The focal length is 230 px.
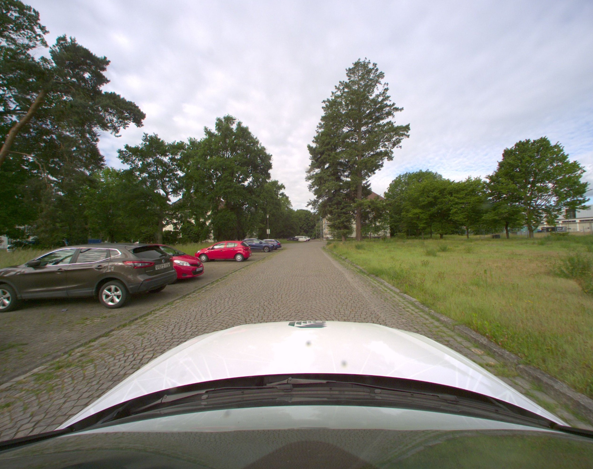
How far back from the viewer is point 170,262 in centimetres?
702

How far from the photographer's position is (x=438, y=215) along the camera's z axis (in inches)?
1736

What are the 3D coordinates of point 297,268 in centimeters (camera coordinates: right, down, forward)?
(7, 169, 1136)

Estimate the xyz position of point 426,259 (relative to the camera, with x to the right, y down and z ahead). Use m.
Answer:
(6.87, 1.32, 11.79)

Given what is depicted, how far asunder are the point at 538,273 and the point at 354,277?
5.92 m

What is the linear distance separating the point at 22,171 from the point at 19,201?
5.68 metres

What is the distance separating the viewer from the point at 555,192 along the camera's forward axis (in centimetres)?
2170

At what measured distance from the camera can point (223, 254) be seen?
53.2 ft

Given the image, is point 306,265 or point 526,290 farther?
point 306,265

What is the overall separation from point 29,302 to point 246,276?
6080 millimetres

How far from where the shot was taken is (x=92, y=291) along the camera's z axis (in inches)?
229

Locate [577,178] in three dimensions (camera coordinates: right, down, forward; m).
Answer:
(27.99, -5.51, 21.77)

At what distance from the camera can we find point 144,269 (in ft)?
20.0

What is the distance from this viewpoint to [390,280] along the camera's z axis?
23.5ft

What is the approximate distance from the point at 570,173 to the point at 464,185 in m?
14.4

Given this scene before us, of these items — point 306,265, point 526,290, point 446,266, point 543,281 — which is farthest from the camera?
point 306,265

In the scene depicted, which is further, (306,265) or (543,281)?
(306,265)

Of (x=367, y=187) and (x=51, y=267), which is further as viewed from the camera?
(x=367, y=187)

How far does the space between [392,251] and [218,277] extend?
14.3 m

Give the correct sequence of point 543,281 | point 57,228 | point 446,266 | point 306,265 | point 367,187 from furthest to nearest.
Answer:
point 367,187
point 57,228
point 306,265
point 446,266
point 543,281

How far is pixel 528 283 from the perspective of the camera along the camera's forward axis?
19.7ft

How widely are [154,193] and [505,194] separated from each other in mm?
46070

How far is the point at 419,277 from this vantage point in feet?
23.2
